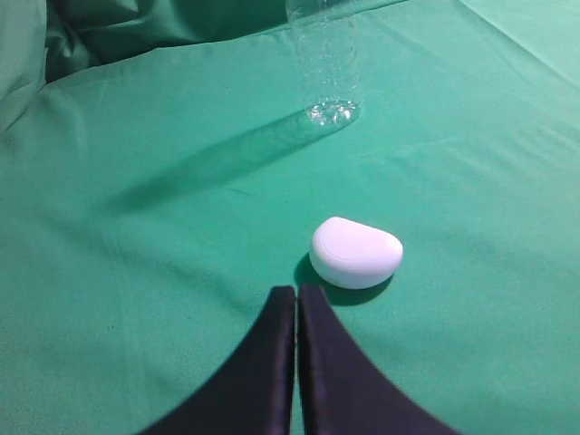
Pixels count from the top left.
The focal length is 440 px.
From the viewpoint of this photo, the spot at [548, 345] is 24.1 cm away.
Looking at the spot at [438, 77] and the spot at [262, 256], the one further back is the spot at [438, 77].
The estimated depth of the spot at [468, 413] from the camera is 22.5 cm.
